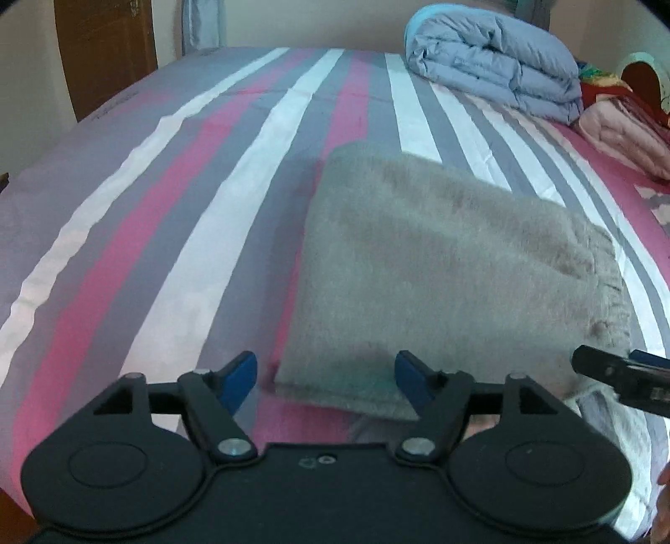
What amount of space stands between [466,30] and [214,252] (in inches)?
33.01

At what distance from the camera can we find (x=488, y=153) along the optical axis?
0.419m

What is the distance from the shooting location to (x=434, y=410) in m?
0.074

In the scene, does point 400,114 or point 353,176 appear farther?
point 400,114

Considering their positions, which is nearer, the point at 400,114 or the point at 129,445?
the point at 129,445

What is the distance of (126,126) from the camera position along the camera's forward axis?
0.454 meters

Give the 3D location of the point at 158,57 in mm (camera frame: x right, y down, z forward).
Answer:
(-1046, -1357, 1332)

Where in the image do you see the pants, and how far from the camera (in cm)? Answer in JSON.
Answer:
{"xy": [452, 268], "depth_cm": 18.7}

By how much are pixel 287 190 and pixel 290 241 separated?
0.078 m

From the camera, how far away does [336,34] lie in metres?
1.247

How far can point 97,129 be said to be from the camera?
461 millimetres

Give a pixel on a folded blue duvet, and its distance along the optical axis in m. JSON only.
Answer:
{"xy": [494, 63], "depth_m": 0.612}

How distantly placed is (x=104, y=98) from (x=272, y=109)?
2.066m

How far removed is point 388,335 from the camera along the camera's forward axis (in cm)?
16.3

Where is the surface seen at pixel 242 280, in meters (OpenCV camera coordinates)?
(-0.068, 0.001, 0.240)

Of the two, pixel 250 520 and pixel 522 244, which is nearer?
pixel 250 520

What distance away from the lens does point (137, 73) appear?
1.382 meters

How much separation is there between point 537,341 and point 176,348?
244mm

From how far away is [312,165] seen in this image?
13.92 inches

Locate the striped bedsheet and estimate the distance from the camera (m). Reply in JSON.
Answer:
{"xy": [176, 235], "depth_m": 0.271}
